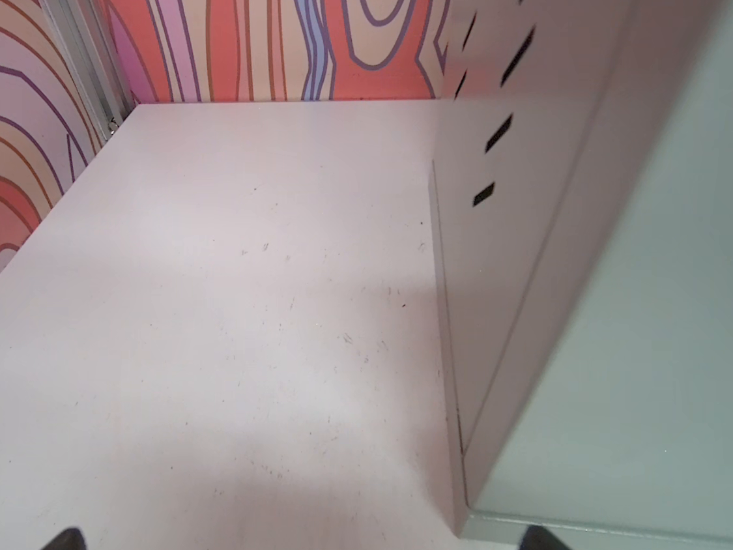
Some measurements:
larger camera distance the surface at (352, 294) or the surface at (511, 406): The surface at (352, 294).
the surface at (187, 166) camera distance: 0.335 m.
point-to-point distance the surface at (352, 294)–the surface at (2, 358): 0.193 m.
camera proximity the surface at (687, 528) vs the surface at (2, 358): The surface at (687, 528).
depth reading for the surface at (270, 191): 0.310 m.
